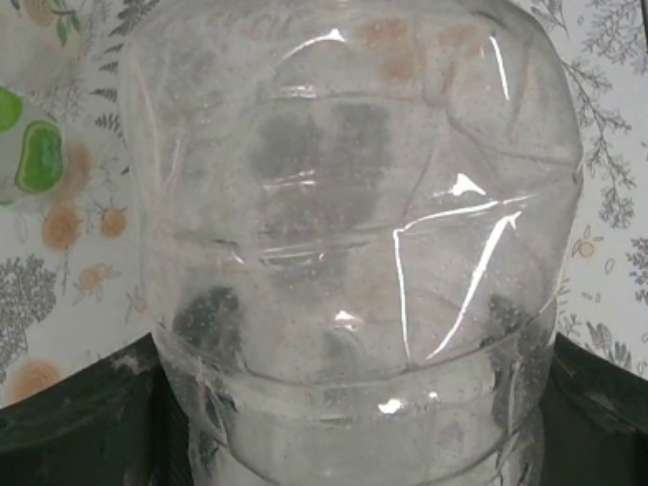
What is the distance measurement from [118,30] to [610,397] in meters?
0.45

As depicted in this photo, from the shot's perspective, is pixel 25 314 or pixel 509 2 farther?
pixel 25 314

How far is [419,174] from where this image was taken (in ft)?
0.23

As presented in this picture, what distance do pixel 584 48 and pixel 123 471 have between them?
0.35 m

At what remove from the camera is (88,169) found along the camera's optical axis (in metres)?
0.44

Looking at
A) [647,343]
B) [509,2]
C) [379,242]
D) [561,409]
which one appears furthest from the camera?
[509,2]

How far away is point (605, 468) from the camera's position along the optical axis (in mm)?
75

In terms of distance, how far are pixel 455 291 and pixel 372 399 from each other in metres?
0.01

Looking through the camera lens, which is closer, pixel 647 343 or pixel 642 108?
pixel 647 343

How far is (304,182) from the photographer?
72 mm

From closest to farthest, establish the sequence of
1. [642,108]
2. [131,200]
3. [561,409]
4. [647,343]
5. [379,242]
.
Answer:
[379,242], [561,409], [647,343], [642,108], [131,200]

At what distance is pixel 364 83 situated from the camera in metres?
0.07

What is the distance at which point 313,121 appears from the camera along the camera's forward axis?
71mm

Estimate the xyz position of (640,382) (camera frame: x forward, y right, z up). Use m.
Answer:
(0.088, 0.044, -0.019)

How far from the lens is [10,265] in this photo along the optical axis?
17.30 inches

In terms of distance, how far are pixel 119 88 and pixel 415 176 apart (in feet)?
1.35

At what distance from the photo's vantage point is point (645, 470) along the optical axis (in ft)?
0.21

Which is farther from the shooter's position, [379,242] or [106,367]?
[106,367]

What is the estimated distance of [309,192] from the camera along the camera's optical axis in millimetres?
71

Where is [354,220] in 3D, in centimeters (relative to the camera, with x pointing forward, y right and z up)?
(7.1, 0.3, 0.2)

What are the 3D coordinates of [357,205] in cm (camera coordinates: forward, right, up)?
(7.1, 0.4, 0.4)

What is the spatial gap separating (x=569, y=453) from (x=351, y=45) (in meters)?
0.06
